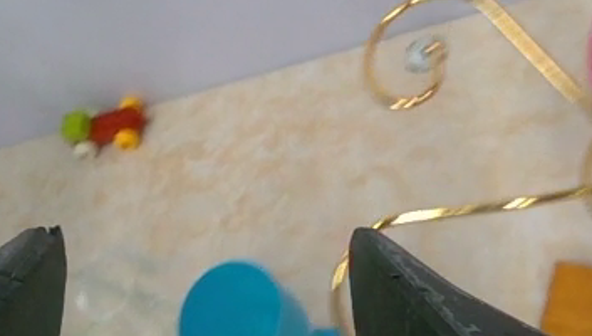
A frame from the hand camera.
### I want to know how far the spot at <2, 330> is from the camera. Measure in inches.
about 4.1 in

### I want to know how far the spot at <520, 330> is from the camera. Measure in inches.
about 3.8 in

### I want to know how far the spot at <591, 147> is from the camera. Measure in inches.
about 24.3 in

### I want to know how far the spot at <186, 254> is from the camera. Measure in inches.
about 29.7 in

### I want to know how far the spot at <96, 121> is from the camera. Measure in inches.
about 34.2 in

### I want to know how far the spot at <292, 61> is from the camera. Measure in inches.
about 31.6 in

